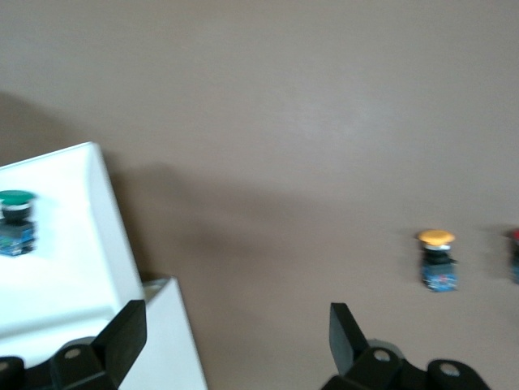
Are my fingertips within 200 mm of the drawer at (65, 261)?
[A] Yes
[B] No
[B] No
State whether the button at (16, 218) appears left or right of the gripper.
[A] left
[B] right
[A] left
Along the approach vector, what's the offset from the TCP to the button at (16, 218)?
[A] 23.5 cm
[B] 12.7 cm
[A] 23.5 cm
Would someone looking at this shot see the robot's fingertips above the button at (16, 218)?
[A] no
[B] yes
[A] no
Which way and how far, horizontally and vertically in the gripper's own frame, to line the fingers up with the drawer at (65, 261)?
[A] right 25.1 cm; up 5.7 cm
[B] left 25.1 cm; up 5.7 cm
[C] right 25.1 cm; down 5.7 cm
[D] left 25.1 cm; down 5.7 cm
[D] left 25.1 cm; down 5.7 cm
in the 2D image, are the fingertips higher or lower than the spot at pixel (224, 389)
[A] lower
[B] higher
[B] higher
